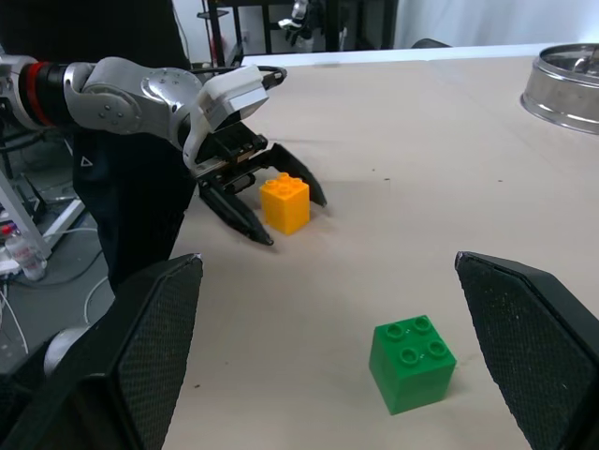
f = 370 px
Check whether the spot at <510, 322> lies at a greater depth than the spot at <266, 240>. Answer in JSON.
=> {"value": false}
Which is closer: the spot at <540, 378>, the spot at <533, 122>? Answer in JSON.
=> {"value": "spot at <540, 378>"}
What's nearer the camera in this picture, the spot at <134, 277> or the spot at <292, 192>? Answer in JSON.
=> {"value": "spot at <134, 277>"}
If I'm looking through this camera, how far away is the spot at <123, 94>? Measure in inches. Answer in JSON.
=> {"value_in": 11.8}
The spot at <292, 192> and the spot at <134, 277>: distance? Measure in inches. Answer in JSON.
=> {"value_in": 8.8}
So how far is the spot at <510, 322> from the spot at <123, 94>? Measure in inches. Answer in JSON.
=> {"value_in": 12.4}
